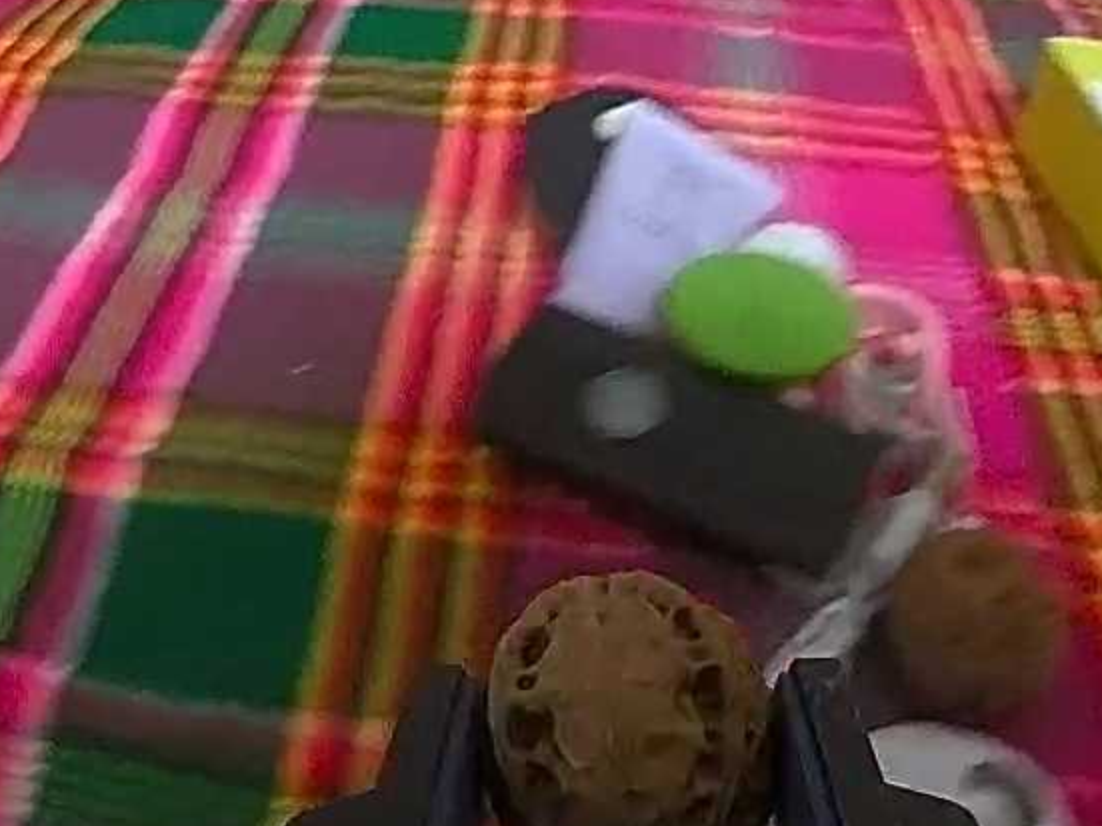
Width of the green round lid please. Reply in plain English.
Answer:
Side to side, the width of the green round lid is about 1.3 inches.
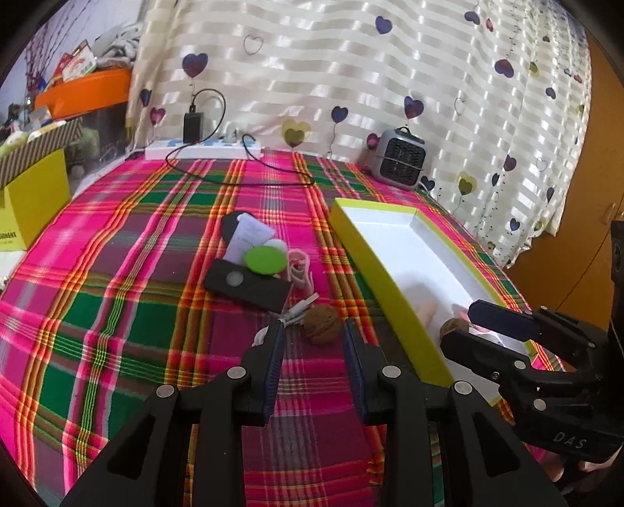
Width of the green disc please. Reply in plain English.
Answer:
Side to side, the width of the green disc is about 1.3 inches.
